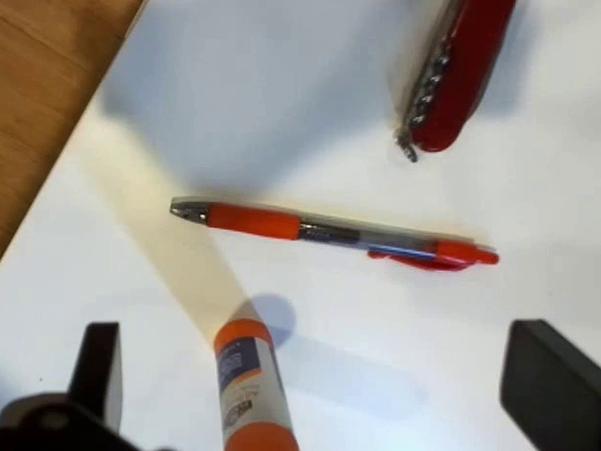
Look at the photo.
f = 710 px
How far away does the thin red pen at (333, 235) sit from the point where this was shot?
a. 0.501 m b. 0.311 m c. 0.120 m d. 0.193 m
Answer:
b
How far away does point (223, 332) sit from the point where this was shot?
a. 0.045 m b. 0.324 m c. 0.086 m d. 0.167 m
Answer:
b
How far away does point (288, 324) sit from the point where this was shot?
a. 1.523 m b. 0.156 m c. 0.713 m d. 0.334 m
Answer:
d
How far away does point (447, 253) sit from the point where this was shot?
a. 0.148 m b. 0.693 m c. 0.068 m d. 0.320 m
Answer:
d
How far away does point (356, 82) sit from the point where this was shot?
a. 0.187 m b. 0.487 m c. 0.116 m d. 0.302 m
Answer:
d
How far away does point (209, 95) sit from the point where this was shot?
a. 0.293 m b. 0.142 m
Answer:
a
